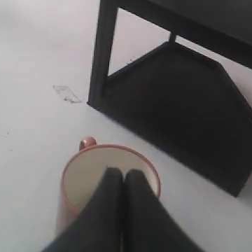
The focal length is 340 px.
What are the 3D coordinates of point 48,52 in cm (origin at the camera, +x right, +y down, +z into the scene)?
(-12.9, -12.2, 56.8)

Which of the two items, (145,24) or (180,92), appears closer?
(180,92)

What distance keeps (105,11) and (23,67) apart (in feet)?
0.672

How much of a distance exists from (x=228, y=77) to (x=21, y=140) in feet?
1.089

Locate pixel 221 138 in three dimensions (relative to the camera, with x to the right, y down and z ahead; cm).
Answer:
(12.3, 1.6, 45.0)

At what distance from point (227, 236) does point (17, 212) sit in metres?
0.212

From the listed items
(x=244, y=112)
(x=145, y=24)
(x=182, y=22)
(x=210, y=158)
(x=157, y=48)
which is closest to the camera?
(x=182, y=22)

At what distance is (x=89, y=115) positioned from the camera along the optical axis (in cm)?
46.7

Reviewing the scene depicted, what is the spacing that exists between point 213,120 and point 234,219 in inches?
5.79

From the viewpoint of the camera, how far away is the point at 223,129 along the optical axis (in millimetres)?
466

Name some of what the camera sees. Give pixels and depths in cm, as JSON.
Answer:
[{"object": "pink mug", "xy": [83, 185], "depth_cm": 31.8}]

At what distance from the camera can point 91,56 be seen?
57.7cm

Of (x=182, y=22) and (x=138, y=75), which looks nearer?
(x=182, y=22)

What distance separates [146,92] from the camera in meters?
0.500

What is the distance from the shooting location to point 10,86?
1.606 feet

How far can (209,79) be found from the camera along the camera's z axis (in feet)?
1.804

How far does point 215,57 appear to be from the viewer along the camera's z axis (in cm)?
62.9

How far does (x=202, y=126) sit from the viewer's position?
464mm
